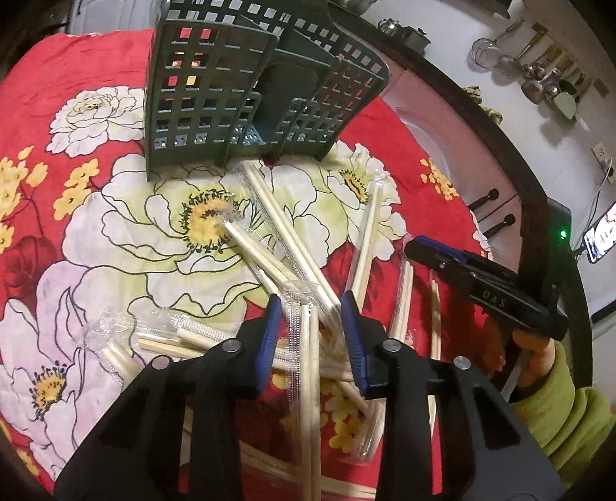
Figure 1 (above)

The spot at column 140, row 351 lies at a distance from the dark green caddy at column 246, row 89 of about 155 millimetres.
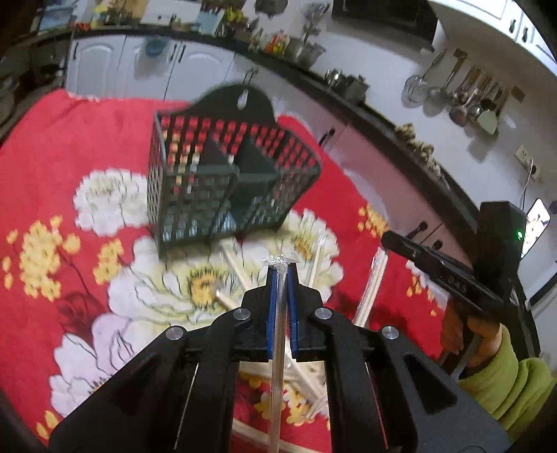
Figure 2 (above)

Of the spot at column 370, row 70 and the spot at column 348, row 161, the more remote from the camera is the spot at column 370, row 70.
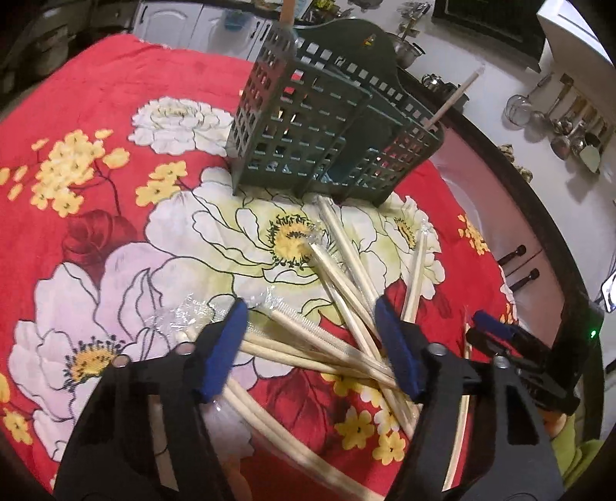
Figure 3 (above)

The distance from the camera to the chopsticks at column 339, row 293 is 151 millimetres.
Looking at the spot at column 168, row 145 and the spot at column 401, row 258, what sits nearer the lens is the spot at column 168, row 145.
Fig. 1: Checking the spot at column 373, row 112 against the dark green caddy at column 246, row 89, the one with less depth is the dark green caddy at column 246, row 89.
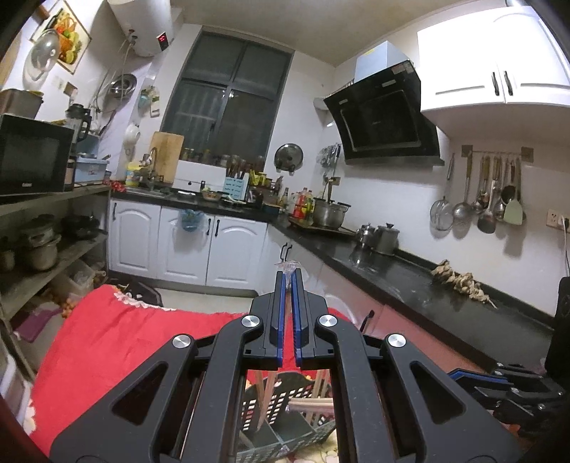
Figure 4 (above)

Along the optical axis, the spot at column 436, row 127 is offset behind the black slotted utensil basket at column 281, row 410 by 672 millimetres.
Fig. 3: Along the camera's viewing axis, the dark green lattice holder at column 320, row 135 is 156 millimetres out.
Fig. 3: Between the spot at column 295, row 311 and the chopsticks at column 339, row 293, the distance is 34 millimetres.
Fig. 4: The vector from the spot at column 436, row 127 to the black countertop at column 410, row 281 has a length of 871 millimetres.
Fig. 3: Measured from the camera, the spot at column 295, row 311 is 133 millimetres away.
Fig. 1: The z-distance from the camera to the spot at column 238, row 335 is 87 millimetres.
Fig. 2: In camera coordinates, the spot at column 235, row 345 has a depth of 65 millimetres.
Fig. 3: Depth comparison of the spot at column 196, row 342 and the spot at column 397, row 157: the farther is the spot at column 397, row 157.
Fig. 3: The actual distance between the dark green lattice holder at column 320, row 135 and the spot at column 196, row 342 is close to 148 millimetres.
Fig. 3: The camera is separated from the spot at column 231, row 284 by 124 millimetres.
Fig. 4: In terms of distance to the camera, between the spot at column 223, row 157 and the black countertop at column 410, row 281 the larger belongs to the spot at column 223, row 157.
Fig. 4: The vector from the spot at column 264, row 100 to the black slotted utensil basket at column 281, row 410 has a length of 2479 millimetres.
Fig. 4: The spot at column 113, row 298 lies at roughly 425 millimetres from the camera.
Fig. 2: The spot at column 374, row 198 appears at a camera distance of 521 millimetres.
